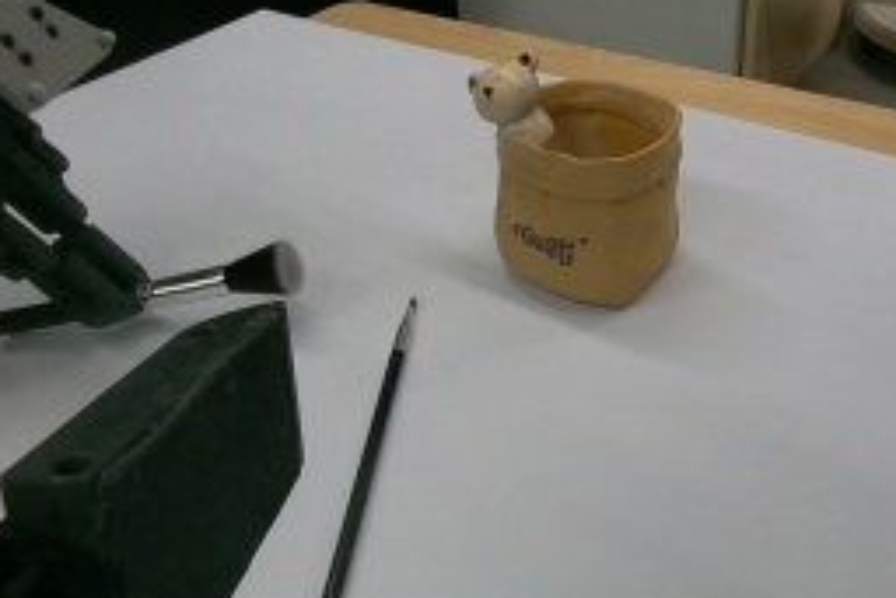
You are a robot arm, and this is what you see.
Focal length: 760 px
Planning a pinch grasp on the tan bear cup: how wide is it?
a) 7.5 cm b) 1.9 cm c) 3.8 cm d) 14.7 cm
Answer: a) 7.5 cm
